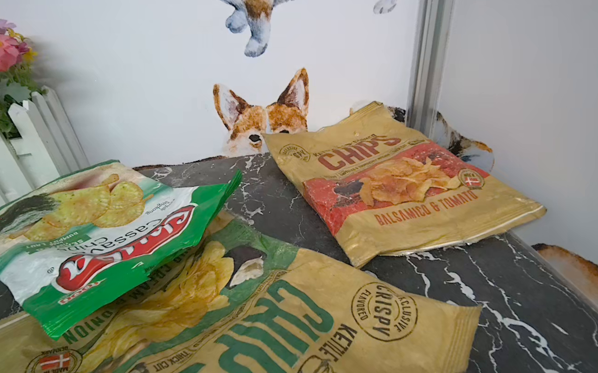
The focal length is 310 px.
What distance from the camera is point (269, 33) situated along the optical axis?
461 mm

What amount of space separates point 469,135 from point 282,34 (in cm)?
29.6

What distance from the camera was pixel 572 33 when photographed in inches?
11.29

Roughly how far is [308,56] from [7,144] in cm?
40.3

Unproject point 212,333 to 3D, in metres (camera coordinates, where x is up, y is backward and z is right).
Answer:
(-0.091, -0.198, -0.057)

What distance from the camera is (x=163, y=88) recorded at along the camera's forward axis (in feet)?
1.55

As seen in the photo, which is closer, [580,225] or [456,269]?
[456,269]

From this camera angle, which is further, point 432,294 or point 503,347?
point 432,294

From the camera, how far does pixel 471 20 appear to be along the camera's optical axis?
410mm

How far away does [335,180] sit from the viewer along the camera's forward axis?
366 millimetres

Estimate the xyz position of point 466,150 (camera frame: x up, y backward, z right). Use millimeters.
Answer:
(46, -442, 238)

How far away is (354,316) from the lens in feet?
0.70

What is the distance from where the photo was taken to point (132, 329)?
20.8 centimetres

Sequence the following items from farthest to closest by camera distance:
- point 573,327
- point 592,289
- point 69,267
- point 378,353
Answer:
point 592,289, point 69,267, point 573,327, point 378,353

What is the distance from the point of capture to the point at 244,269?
10.57 inches

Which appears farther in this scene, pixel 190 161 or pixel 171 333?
pixel 190 161

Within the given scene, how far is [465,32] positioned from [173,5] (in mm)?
387

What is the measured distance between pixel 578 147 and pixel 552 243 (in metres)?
0.10

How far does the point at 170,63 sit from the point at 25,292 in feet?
1.06

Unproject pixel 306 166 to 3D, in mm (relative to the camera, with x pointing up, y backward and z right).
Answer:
(22, -412, 9)

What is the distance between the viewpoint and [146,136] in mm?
496

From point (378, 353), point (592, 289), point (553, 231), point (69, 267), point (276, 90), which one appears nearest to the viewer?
point (378, 353)

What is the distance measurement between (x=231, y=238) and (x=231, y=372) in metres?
0.15
